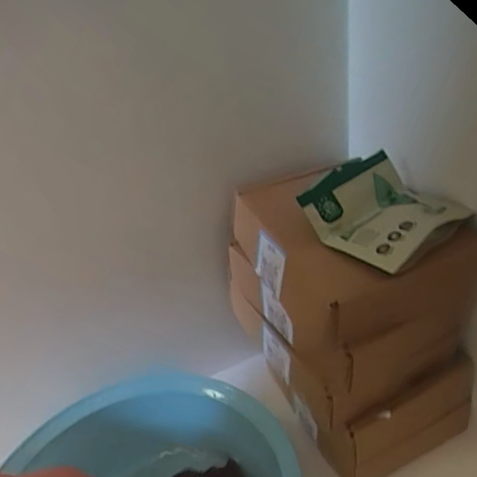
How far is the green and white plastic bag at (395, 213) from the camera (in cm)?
41.8
